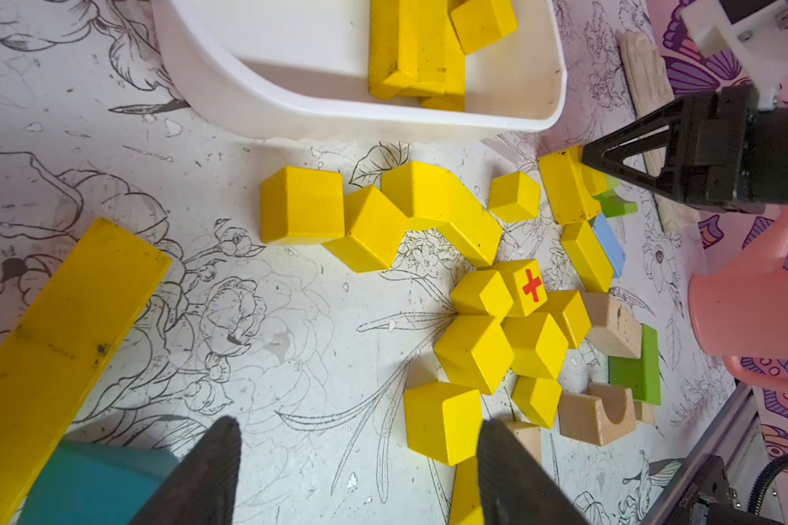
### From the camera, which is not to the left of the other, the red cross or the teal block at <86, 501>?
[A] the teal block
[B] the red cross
[B] the red cross

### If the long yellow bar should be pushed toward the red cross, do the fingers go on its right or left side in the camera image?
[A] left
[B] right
[A] left

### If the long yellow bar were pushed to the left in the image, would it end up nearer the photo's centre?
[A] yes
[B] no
[B] no

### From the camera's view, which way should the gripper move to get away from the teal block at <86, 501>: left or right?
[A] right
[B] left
[A] right

